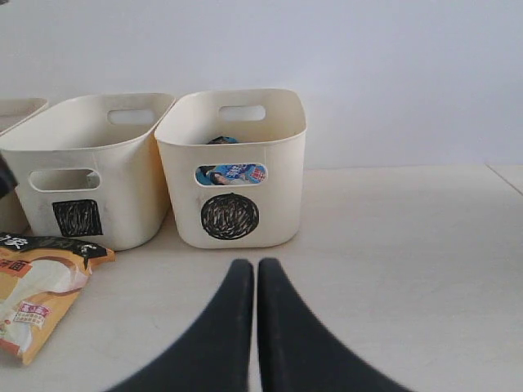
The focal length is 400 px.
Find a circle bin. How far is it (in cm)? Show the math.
Position in the image: (270, 204)
Edge pixels: (164, 170), (303, 167)
Span in pixels = sqrt((303 - 164)^2 + (170 - 167)^2) = 139 px
Actual span ≈ 16.1 cm
Depth = focal length * actual span / span in pixels = 400 * 16.1 / 139 = 46.3 cm
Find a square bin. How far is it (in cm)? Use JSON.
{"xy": [123, 212], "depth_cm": 48.5}
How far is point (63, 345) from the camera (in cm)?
38.1
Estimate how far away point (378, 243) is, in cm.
50.1
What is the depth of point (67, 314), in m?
0.420
